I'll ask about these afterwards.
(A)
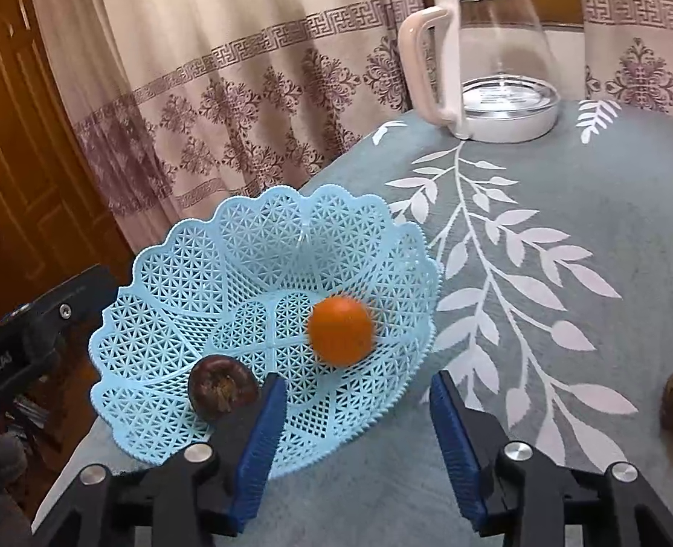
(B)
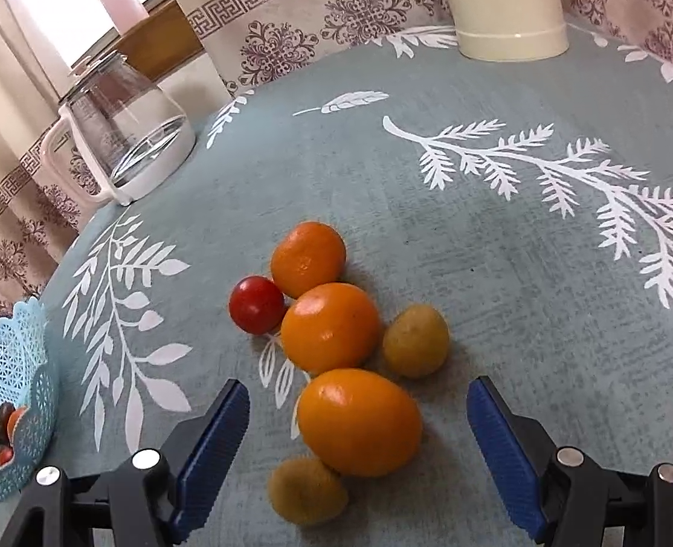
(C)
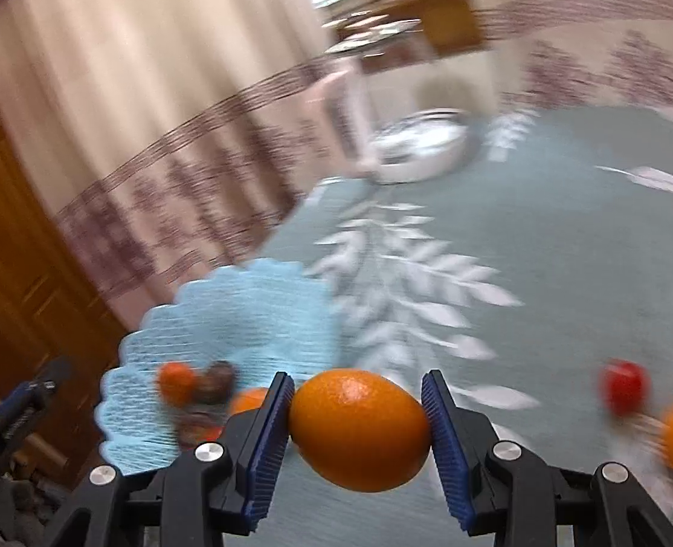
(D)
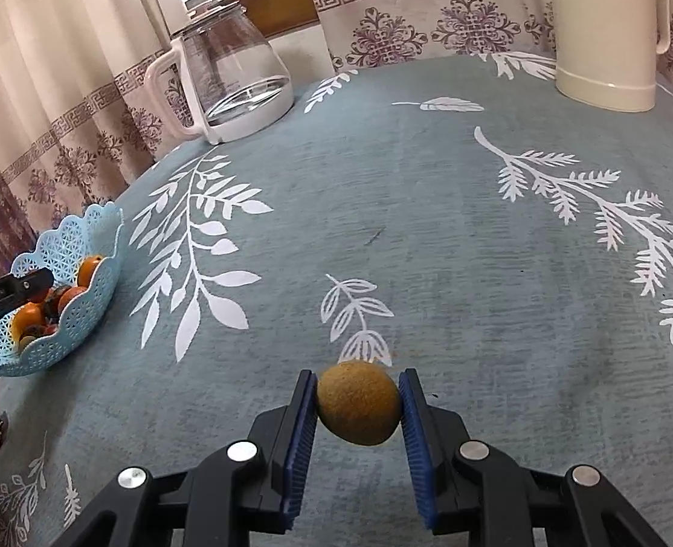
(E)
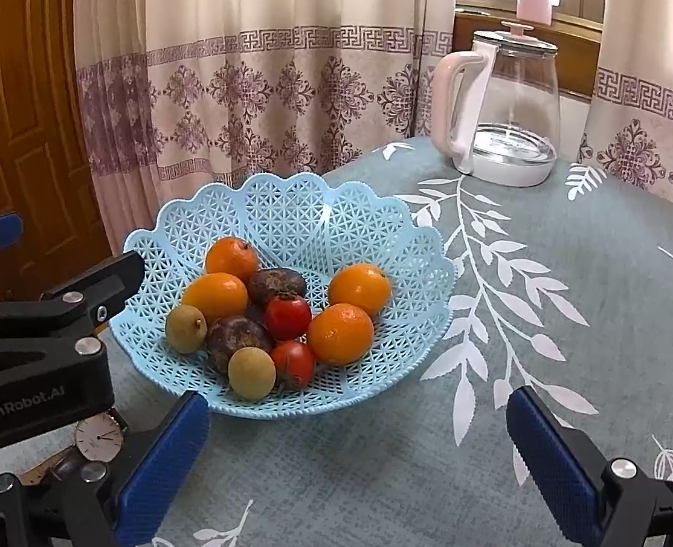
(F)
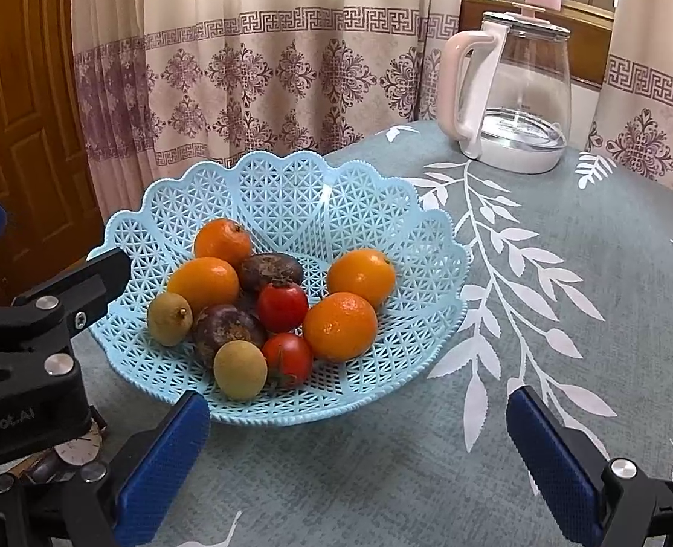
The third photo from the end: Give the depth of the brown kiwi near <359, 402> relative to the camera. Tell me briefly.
The brown kiwi near <359, 402> sits about 10.1 cm away.
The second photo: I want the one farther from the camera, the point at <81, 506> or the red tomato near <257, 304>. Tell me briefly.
I think the red tomato near <257, 304>.
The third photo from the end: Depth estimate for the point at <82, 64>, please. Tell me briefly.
I'd say 59.5 cm.
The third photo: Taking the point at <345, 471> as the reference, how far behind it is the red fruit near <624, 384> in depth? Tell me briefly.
5.4 cm.
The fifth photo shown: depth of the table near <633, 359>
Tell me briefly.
About 20.8 cm from the camera.
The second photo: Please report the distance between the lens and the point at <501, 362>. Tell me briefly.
Maybe 13.0 cm.
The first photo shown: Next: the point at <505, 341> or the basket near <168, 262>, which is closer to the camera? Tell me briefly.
The point at <505, 341>, it seems.
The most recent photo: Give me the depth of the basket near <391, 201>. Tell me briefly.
Estimated at 25.9 cm.
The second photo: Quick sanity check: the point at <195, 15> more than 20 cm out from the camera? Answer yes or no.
Yes
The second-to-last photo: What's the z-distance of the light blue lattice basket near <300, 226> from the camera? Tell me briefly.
30.6 cm from the camera.
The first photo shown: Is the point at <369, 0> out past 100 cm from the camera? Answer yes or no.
No
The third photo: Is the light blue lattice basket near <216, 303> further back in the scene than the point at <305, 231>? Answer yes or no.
No
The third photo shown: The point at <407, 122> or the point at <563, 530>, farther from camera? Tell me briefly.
The more distant is the point at <407, 122>.
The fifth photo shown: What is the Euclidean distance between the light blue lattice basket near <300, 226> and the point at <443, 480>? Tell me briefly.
Close to 22.0 cm.
